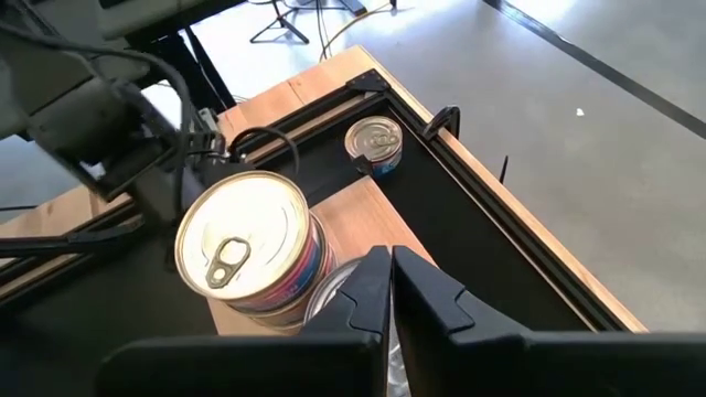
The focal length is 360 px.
Q1. Would you mind estimating how wide the can at pixel <373, 136> is?
A) 5 centimetres B) 17 centimetres C) 9 centimetres D) 3 centimetres
A1. C)

Q2. Can you tell how far the can at pixel <373, 136> is from the camera?
A) 107 centimetres B) 55 centimetres
A2. B)

